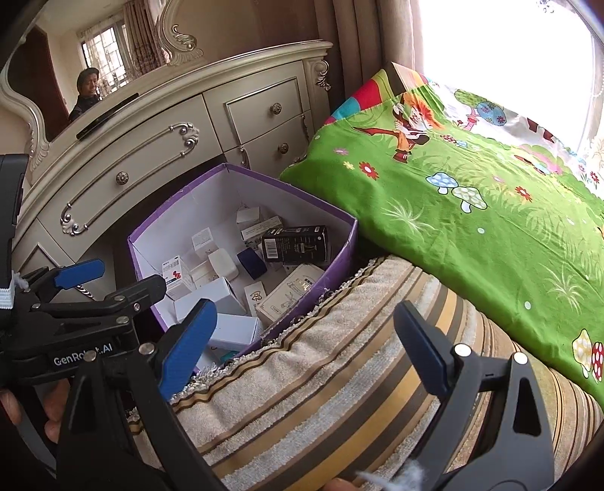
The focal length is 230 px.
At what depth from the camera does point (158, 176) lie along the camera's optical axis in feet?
1.340

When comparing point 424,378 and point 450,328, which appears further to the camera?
point 450,328

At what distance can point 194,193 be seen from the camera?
1.300 feet

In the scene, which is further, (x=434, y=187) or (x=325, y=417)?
(x=434, y=187)

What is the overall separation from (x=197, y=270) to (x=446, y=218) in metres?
0.400

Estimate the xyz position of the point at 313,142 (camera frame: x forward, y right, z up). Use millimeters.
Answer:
(353, 11, 147)

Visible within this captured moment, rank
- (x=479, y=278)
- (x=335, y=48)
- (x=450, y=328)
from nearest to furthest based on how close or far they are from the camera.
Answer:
(x=450, y=328) → (x=479, y=278) → (x=335, y=48)

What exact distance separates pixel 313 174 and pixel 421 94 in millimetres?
402

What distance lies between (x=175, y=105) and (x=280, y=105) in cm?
24.9

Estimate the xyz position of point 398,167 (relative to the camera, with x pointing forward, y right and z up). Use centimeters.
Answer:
(32.7, 14.3, 10.3)

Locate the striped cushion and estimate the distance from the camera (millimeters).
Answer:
(340, 378), 105 millimeters

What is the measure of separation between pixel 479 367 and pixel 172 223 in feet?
1.494

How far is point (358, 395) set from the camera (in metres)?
0.096

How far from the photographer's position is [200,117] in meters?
0.393

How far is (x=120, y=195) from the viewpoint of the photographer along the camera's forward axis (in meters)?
0.362

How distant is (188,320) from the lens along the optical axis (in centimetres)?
8.6

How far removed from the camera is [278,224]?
39.0 centimetres

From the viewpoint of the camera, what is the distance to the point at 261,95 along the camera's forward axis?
44.2cm
